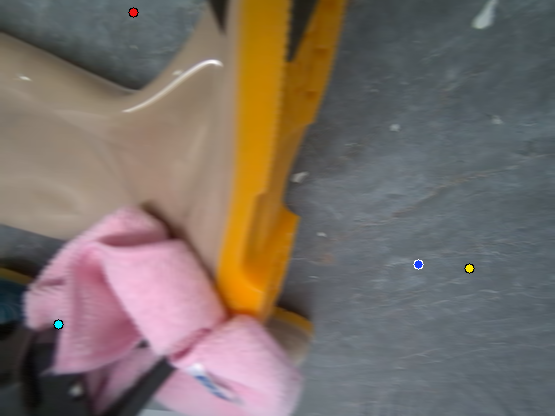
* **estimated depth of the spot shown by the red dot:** 13.7 centimeters
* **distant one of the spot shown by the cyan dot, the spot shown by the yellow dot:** the spot shown by the yellow dot
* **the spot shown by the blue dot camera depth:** 22.3 centimeters
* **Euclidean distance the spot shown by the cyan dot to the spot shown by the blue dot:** 23.9 centimeters
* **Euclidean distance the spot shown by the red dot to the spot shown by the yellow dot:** 27.9 centimeters
